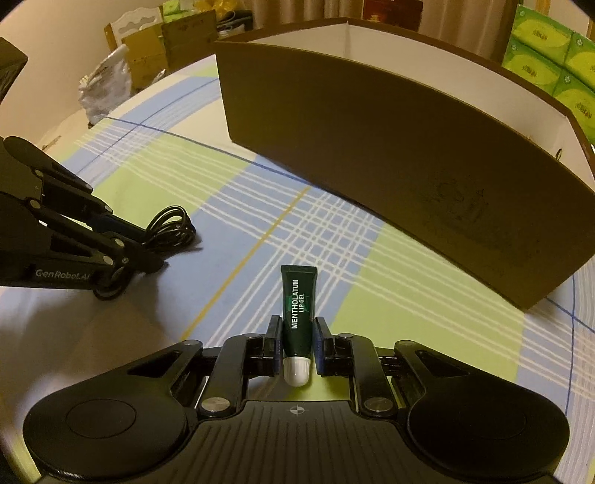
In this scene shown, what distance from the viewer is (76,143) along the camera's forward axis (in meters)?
0.32

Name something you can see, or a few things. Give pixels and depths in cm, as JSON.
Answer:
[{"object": "plastic bag", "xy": [104, 89], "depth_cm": 78.0}]

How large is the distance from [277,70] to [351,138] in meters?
0.08

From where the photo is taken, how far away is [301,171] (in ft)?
0.81

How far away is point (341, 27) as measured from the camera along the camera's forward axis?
11.68 inches

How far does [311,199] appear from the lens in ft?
0.78

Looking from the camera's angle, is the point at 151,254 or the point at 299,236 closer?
the point at 151,254

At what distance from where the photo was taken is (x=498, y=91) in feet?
0.77

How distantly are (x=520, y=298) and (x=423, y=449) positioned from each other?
19.8cm

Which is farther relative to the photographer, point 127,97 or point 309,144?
point 127,97

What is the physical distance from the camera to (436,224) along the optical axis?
18.7 cm

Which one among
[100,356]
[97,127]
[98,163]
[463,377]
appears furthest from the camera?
[97,127]

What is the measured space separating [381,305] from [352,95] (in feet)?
0.46

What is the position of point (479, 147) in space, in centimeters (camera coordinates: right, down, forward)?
(10.4, -6.3, 12.4)

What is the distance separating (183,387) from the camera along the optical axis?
0.07m

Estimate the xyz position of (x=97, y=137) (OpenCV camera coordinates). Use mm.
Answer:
(-313, -190, 324)

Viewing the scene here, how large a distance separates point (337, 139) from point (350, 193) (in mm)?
50

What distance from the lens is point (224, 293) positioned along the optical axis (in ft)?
0.61
